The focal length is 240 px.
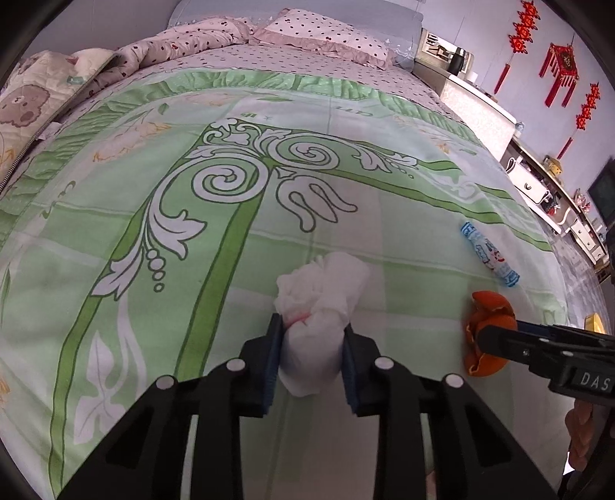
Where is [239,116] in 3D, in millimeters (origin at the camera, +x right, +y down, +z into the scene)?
(-92, -197, 267)

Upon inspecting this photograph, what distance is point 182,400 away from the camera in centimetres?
6.1

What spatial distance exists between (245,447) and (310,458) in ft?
0.109

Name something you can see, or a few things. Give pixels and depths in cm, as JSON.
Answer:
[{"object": "crumpled white tissue", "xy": [321, 304], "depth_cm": 11.2}]

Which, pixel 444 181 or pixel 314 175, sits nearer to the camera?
pixel 314 175

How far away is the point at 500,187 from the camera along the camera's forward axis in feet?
0.920

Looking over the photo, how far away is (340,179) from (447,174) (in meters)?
0.163

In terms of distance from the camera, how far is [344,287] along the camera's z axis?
126 mm

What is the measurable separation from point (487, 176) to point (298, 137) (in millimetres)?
313

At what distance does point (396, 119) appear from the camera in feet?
1.119

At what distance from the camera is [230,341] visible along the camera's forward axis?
4.62 inches

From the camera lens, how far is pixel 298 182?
198 mm

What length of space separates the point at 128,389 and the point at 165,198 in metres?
0.148

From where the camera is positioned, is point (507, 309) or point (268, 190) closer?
point (507, 309)

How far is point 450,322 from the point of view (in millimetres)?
145

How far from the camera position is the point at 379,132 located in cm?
29.8

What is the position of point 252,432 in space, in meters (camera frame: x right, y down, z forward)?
(-0.027, 0.084, 0.092)

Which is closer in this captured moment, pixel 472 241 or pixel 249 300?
pixel 249 300
